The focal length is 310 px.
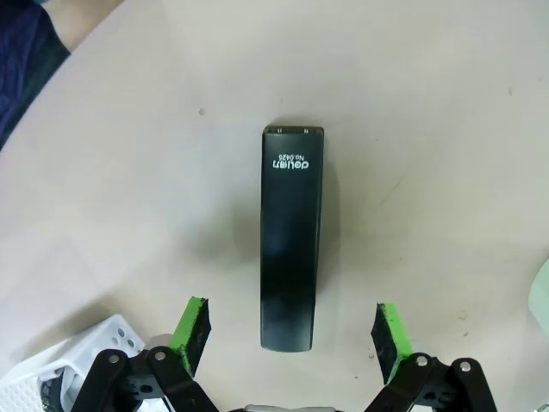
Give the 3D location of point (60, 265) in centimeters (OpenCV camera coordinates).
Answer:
(-18.5, 5.1, 22.1)

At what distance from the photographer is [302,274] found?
0.145 metres

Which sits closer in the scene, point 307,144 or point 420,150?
point 307,144

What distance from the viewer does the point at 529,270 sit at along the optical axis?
7.07 inches

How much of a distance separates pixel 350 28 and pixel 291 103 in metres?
0.056

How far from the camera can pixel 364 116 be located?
16.5cm

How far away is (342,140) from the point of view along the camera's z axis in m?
0.170

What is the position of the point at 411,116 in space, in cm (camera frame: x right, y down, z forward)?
(7.8, -5.1, 16.1)

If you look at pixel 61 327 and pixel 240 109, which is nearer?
pixel 240 109

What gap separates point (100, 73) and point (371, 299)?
0.781 feet

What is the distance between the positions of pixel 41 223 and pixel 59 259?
0.034 meters

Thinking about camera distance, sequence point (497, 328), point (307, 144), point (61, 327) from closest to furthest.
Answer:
point (307, 144), point (497, 328), point (61, 327)

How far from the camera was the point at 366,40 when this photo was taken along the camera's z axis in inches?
5.96

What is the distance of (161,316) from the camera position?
22.1 centimetres

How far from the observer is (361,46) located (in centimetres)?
15.3

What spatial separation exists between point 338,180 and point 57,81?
210mm

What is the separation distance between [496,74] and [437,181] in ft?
0.268

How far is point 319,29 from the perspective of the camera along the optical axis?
0.500 feet

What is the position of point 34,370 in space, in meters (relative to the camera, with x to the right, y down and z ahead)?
(-0.206, 0.139, 0.181)

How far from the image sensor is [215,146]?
0.178m

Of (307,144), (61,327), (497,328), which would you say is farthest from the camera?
(61,327)

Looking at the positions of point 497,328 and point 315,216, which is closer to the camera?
point 315,216

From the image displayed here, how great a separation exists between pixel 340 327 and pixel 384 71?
0.171 metres
